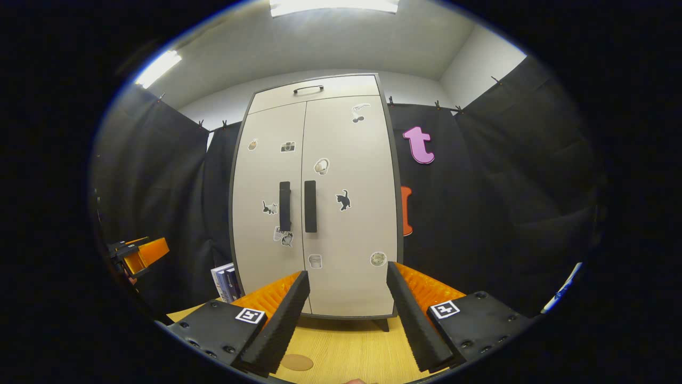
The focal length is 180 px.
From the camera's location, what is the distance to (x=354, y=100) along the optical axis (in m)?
0.48

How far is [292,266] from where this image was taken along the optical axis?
418 millimetres

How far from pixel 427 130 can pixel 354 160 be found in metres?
0.85

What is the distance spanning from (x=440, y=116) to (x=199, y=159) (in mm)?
1694

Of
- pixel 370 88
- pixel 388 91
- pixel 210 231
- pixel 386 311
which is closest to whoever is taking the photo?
pixel 386 311

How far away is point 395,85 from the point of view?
1419 millimetres

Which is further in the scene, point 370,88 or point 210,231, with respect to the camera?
point 210,231

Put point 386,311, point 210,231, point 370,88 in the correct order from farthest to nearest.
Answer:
point 210,231
point 370,88
point 386,311

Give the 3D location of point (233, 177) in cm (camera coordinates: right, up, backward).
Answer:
(-35.9, 6.8, -47.7)

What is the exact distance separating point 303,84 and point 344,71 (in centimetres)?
147.9

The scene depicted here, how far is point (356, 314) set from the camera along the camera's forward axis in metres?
0.38

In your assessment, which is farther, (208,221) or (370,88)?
(208,221)

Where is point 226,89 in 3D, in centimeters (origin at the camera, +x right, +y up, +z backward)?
(-134.7, 141.5, -125.5)

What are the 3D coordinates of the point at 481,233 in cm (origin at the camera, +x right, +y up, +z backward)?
(88.9, -26.8, -78.8)

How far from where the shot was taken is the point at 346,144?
1.493ft

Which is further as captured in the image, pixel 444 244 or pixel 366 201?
pixel 444 244

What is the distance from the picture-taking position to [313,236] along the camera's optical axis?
426 mm

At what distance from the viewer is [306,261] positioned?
0.42m

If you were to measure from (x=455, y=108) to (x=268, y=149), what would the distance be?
1.40 meters

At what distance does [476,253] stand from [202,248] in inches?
68.64

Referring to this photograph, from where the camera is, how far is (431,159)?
0.94 metres

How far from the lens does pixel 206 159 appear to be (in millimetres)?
821

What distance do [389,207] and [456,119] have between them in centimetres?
117.5
